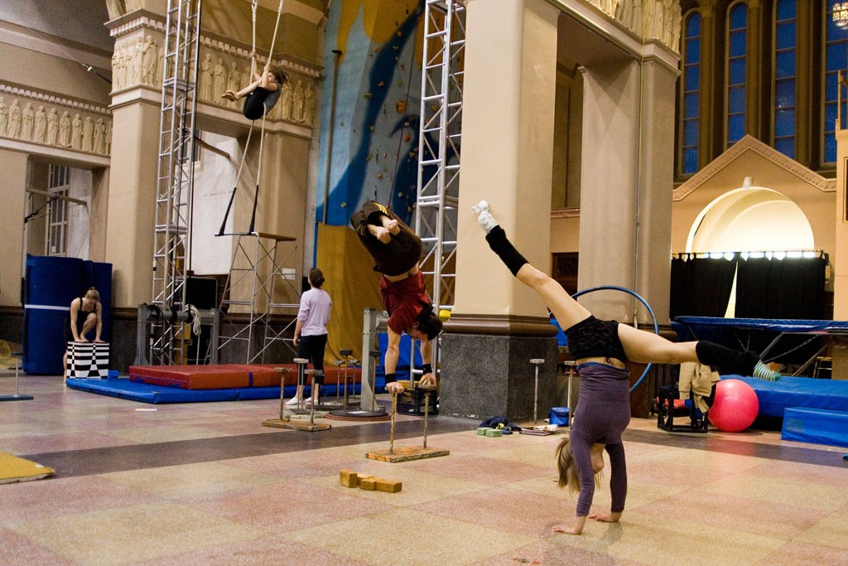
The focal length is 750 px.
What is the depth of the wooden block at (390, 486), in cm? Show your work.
Edge pixels: (375, 483), (401, 488)
Physical size ≈ 20.4 cm
Size in pixels = √((401 − 375)² + (488 − 483)²) = 26 px
Distance = focal length × physical size ÷ size in pixels = 750 × 20.4 ÷ 26 = 588.5 cm
